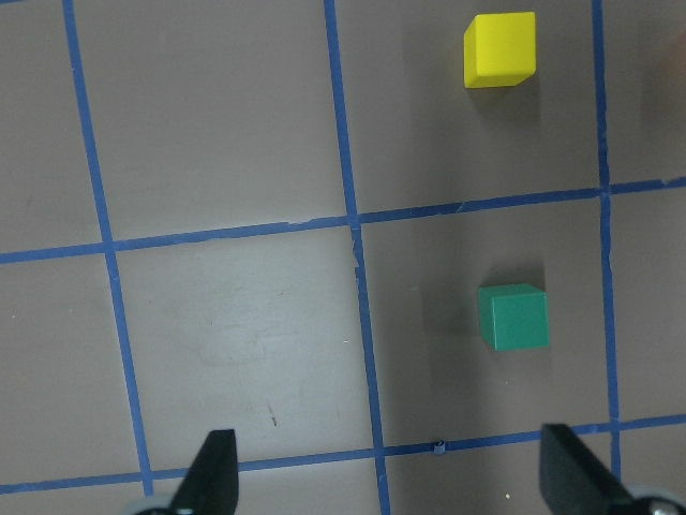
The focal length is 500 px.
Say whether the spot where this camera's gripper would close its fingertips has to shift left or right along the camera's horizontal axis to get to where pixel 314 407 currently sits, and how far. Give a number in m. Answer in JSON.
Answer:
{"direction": "left", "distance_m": 0.045}

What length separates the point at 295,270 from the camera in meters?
0.48

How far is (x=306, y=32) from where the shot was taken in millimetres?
457

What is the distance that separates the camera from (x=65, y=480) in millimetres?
513

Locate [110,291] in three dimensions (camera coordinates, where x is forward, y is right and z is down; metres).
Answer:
(0.488, -0.233, 0.034)

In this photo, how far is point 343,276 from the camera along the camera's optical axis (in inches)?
19.12

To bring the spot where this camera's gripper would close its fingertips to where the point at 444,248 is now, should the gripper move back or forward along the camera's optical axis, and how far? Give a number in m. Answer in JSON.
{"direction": "forward", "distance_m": 0.321}

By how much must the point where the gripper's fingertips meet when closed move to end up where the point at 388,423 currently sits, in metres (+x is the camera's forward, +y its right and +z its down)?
(0.344, 0.030, 0.111)

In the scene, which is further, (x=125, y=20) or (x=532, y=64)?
(x=125, y=20)

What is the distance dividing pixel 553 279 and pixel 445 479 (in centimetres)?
23.2

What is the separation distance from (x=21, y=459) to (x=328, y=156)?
0.44 metres

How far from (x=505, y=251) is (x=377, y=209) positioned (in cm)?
13.0

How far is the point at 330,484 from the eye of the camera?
1.684 ft

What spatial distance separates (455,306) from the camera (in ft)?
1.60

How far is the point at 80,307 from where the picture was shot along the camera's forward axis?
0.49 metres

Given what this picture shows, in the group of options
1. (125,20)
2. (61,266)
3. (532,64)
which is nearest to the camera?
(532,64)

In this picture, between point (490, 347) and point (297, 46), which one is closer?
point (297, 46)

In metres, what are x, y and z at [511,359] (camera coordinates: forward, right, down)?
(0.495, 0.164, 0.103)

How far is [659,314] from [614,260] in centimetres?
7.3

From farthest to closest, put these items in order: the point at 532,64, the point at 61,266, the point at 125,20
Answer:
the point at 61,266, the point at 125,20, the point at 532,64

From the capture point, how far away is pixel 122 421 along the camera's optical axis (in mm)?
505

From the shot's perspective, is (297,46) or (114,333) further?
(114,333)

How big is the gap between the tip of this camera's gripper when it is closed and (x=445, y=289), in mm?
338

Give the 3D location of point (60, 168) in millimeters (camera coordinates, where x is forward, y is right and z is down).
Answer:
(473, -275, -84)

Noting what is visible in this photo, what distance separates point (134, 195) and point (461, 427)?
39.7 cm

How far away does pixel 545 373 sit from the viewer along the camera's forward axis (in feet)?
1.63

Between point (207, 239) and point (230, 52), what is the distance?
17.7 centimetres
